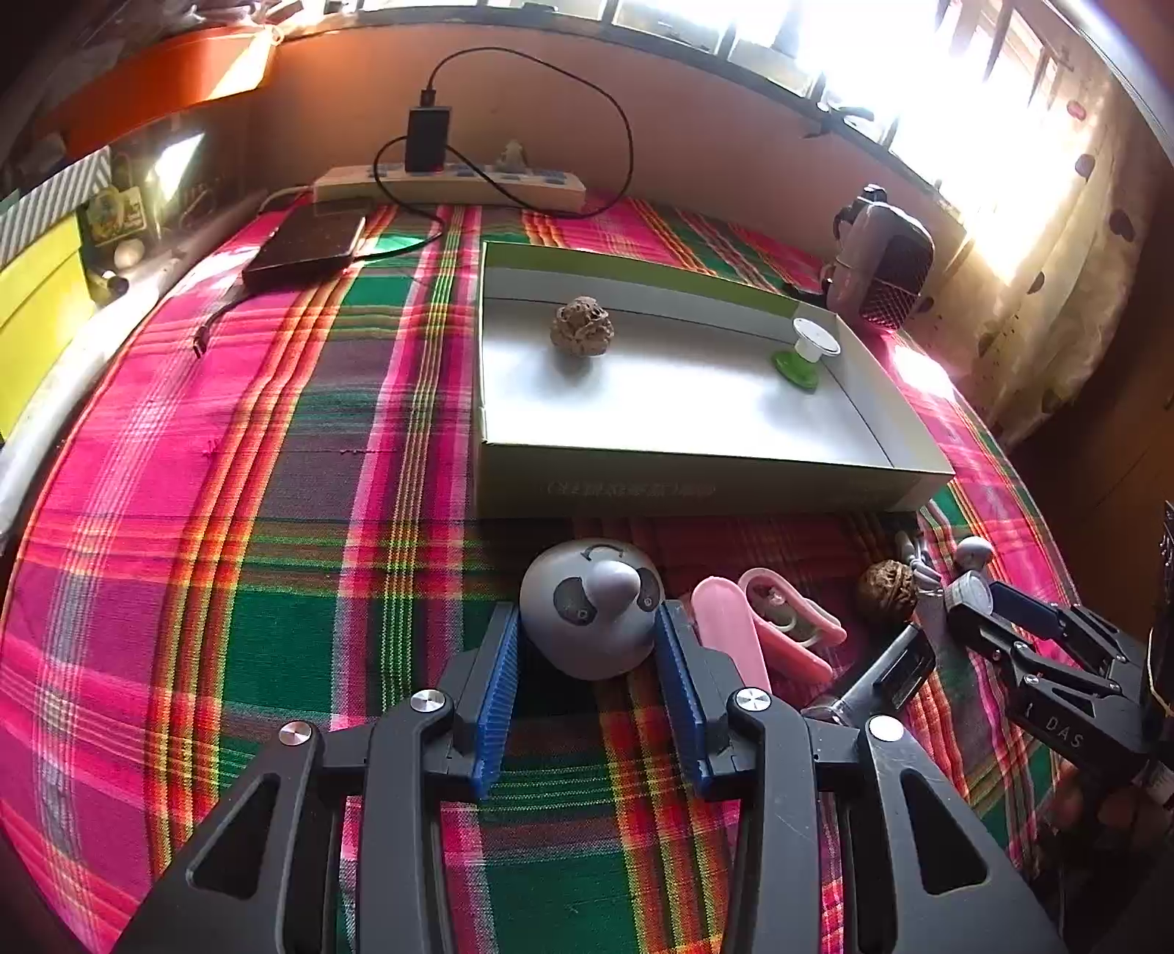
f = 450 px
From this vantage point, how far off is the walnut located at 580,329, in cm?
Estimated at 19.1 centimetres.
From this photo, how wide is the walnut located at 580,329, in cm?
Approximately 2.8 centimetres.
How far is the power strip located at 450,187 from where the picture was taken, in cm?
31.9 centimetres from the camera.
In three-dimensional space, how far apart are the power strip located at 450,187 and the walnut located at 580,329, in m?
It's about 0.267 metres.
